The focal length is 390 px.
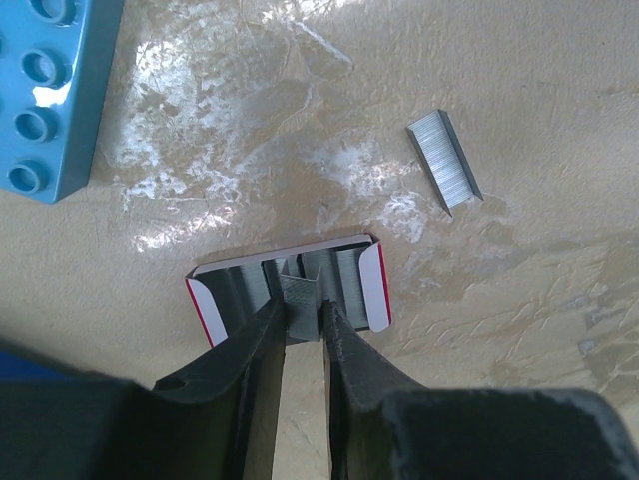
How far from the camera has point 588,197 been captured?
14.8 centimetres

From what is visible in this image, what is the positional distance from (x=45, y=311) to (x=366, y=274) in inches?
5.10

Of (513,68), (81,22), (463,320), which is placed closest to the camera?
(81,22)

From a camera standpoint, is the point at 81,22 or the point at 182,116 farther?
the point at 182,116

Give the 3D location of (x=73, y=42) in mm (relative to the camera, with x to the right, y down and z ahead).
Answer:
(-66, -52, 101)

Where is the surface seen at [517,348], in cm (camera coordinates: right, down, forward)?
(8.8, 4.8, 17.8)

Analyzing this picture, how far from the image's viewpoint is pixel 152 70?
0.122 meters

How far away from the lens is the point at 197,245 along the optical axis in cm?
14.7

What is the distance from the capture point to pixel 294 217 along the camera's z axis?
14.5 centimetres

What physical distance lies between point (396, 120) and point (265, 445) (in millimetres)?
105

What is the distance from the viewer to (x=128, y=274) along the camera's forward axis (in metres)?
0.150

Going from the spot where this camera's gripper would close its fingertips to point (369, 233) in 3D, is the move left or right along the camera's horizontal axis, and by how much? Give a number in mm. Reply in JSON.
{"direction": "right", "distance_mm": 25}

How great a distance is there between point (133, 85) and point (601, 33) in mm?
152

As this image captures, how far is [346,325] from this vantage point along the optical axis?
0.375 ft

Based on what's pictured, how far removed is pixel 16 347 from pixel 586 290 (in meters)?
0.243

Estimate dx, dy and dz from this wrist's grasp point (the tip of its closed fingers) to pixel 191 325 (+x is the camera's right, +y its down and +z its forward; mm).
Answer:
(-48, 10, 14)

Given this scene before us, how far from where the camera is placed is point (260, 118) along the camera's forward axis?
130 mm

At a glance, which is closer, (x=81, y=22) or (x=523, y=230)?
(x=81, y=22)

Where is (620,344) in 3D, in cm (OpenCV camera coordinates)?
(13.8, 4.7, 18.0)

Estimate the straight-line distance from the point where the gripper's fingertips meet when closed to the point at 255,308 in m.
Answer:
0.019

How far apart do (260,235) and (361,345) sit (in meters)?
0.066

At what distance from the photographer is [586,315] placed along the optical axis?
0.172 m

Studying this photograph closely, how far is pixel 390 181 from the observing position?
14.1 cm

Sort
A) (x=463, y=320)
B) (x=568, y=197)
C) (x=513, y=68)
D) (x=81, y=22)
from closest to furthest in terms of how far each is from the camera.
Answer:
(x=81, y=22)
(x=513, y=68)
(x=568, y=197)
(x=463, y=320)

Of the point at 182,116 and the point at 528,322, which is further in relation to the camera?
the point at 528,322

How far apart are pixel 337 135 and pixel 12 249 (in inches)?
5.02

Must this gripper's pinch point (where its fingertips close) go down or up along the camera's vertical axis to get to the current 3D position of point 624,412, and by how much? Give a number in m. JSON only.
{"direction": "down", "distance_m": 0.063}
